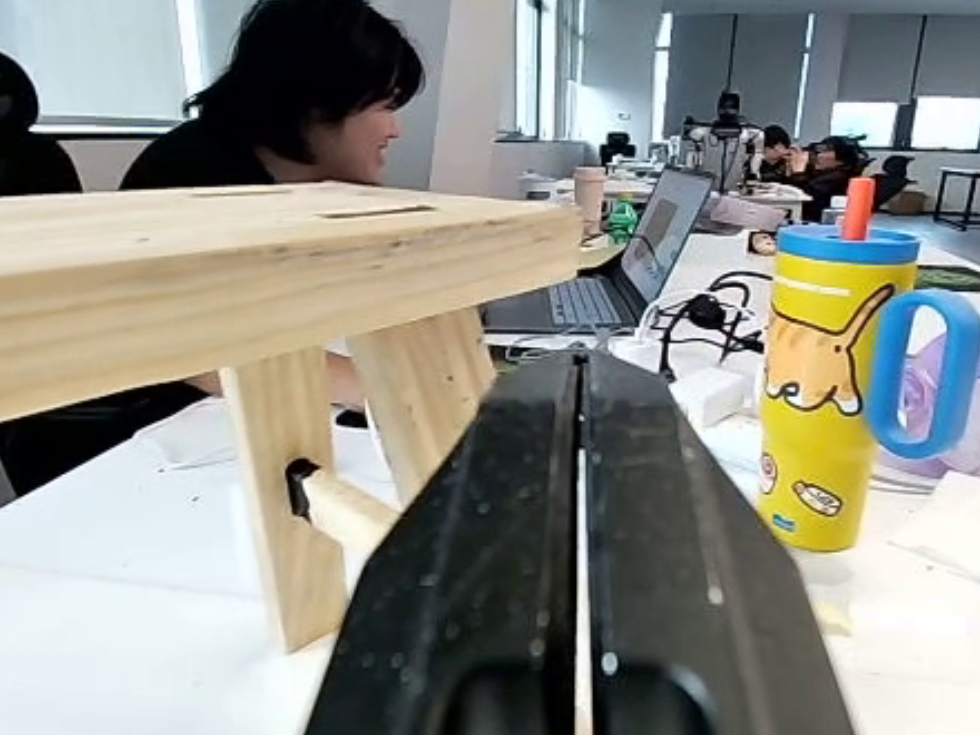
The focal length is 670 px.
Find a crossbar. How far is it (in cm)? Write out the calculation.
Pixel: (355, 515)
Edge pixels: (328, 534), (356, 488)
Size in pixels = √((356 - 328)² + (534 - 488)²) = 54 px
Physical size ≈ 2.2 cm
Distance from the camera = focal length · physical size / size in pixels = 670 · 2.2 / 54 = 27.3 cm
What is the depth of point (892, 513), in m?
0.498
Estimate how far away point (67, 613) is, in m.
0.359
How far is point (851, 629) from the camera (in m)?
0.375
